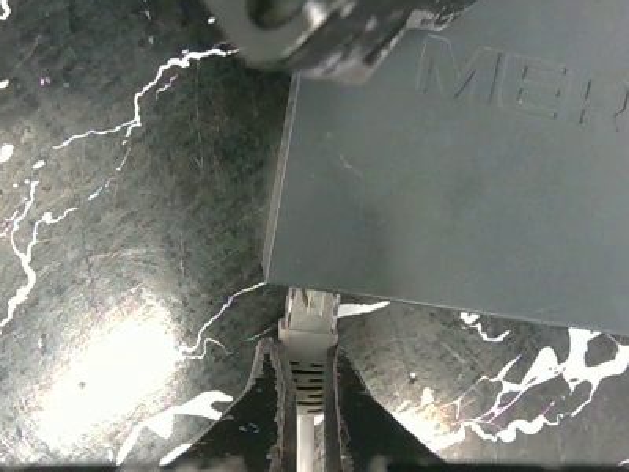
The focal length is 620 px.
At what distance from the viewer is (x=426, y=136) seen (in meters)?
0.129

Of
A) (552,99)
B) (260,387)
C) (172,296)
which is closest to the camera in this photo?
(260,387)

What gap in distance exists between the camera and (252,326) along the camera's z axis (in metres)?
0.155

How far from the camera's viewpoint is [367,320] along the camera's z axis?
0.158m

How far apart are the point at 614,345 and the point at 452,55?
0.095 meters

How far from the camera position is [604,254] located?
0.443 ft

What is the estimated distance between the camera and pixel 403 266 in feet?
0.433

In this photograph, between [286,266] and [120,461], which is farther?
[120,461]

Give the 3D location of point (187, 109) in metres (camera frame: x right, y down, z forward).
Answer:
(-0.030, -0.030, 0.147)

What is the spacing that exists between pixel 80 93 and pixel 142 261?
0.135ft

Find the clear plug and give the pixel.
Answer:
(308, 312)

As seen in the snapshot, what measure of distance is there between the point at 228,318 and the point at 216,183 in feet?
0.110

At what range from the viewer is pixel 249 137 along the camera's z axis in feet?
0.491

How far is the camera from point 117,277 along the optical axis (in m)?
0.150

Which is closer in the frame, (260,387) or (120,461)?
(260,387)

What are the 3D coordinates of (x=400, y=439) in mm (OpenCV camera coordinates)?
(12, 29, 85)

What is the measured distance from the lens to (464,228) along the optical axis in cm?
13.2

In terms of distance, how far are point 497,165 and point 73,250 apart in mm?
100
